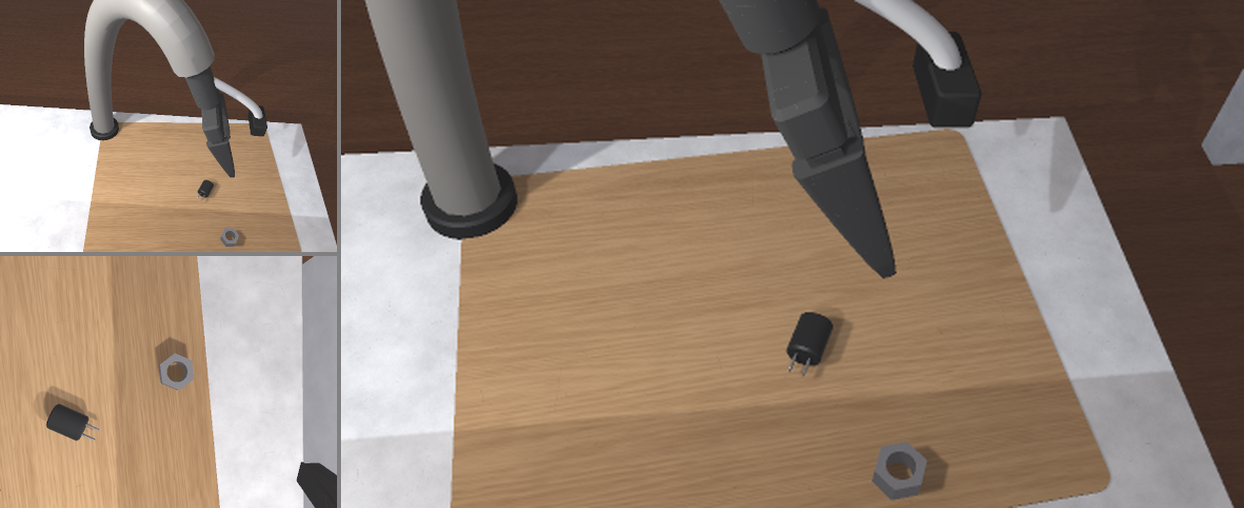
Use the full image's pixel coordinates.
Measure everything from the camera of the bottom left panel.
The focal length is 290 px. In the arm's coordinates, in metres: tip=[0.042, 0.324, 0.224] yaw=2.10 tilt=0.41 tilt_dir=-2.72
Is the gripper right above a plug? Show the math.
Plug: pixel (68, 422)
Spot straight below the gripper: (136, 407)
Offset right in the image ≈ -0.078 m
Offset up in the image ≈ -0.012 m
Image right, in the arm's axes = (cos(yaw), sin(yaw)) = (cos(2.10), sin(2.10)) = (-0.505, 0.863)
Image up, in the arm's axes = (-sin(yaw), cos(yaw)) = (-0.863, -0.505)
Move = offset right * image right + offset up * image up = -0.078 * (-0.505, 0.863) + (-0.012) * (-0.863, -0.505) = (0.050, -0.061) m
New position = tip + move = (0.042, 0.324) + (0.050, -0.061) = (0.092, 0.263) m
Distance to move = sqrt(0.050^2 + (-0.061)^2) = 0.079 m
Lined up (within 0.02 m)? 0.079 >= 0.02, so no
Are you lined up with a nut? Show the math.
Nut: pixel (186, 367)
Spot straight below the gripper: (136, 407)
Offset right in the image ≈ 0.061 m
Offset up in the image ≈ 0.047 m
Image right, in the arm's axes = (cos(yaw), sin(yaw)) = (cos(2.10), sin(2.10)) = (-0.505, 0.863)
Image up, in the arm's axes = (-sin(yaw), cos(yaw)) = (-0.863, -0.505)
Move = offset right * image right + offset up * image up = 0.061 * (-0.505, 0.863) + 0.047 * (-0.863, -0.505) = (-0.071, 0.029) m
New position = tip + move = (0.042, 0.324) + (-0.071, 0.029) = (-0.029, 0.353) m
Distance to move = sqrt((-0.071)^2 + 0.029^2) = 0.077 m
Lined up (within 0.02 m)? 0.077 >= 0.02, so no
